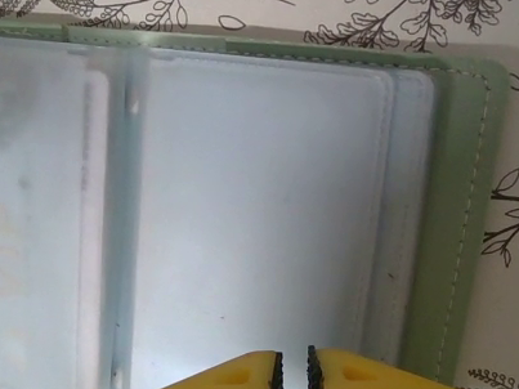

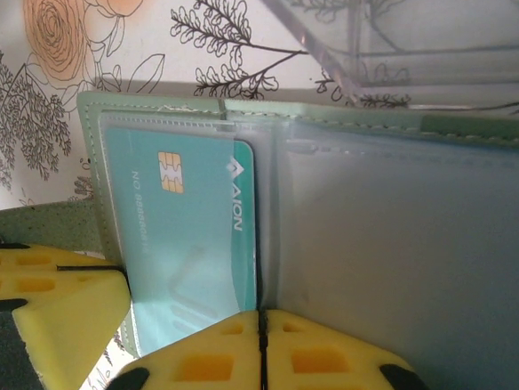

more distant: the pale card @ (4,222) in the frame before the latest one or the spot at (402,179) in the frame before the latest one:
the pale card @ (4,222) in the frame before the latest one
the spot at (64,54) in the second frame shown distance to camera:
4.7 inches
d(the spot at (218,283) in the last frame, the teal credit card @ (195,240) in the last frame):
0.5 inches
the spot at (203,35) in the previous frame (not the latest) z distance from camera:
4.5 inches
